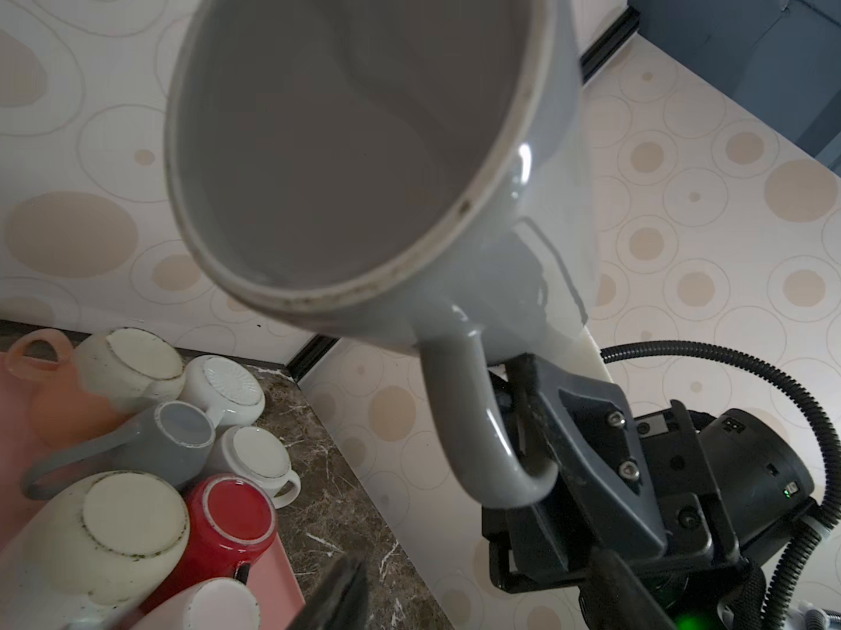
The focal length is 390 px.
For alignment with the gripper, which side of the frame should the white mug at (97,550) be shifted toward?

Right

Looking at the picture, would you say the white mug at (97,550) is left or right of the red cup at (233,523)?

Left

with the gripper stationary, does the grey mug at (163,443) need to move left to line up with it?

No

To put the grey mug at (163,443) at the white mug at (97,550), which way in the frame must it move? Answer with up or down.

Down

